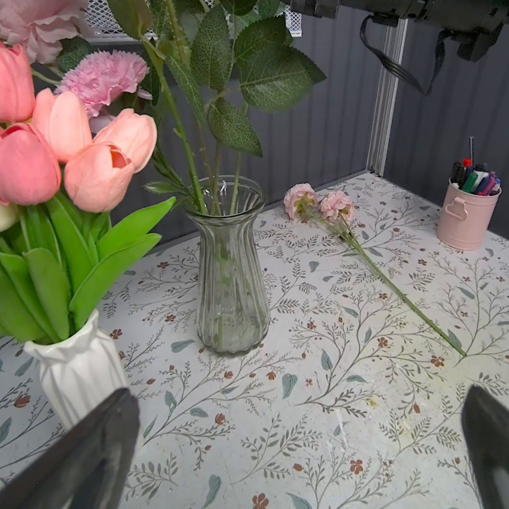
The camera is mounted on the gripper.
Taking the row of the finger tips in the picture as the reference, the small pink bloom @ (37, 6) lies above it.
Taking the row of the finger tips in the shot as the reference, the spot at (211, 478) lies below it.
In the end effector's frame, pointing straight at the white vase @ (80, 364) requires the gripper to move down.
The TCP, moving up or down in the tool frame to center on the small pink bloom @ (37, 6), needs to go 10.7 centimeters up.
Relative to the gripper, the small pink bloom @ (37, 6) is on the left.
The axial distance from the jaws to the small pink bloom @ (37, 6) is 24.0 centimeters.
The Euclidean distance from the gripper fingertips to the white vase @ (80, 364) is 25.1 centimeters.
